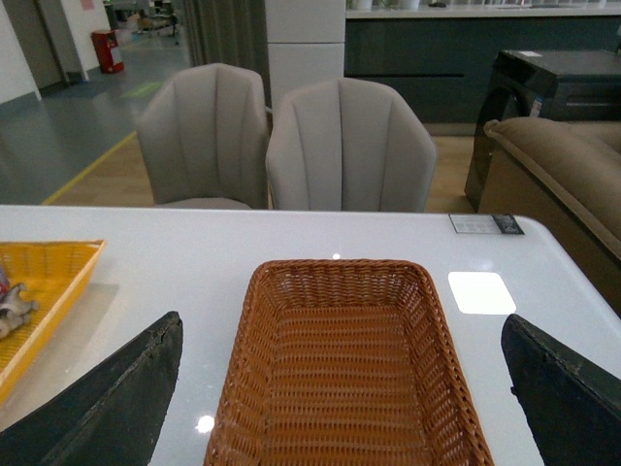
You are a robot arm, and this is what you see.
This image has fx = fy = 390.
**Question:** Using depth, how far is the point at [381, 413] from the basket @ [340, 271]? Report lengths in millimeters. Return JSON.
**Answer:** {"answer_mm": 193}

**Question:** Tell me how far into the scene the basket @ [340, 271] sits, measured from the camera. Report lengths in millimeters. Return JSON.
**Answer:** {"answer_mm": 542}

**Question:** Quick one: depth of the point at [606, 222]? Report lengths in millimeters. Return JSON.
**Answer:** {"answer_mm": 922}

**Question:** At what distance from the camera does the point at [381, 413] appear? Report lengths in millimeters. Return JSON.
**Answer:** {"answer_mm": 420}

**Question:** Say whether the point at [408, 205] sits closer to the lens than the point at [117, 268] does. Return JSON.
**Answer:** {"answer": false}

